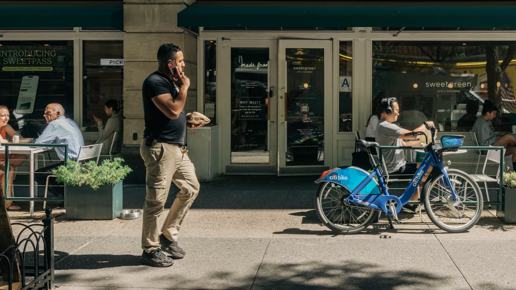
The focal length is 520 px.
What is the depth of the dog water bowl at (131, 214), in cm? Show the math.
Endpoints: (119, 214), (142, 214)
True size ~ 29.4 cm
Size in pixels = 142 - 119 = 23 px
Depth = focal length * true size / size in pixels = 520 * 29.4 / 23 = 664.7 cm
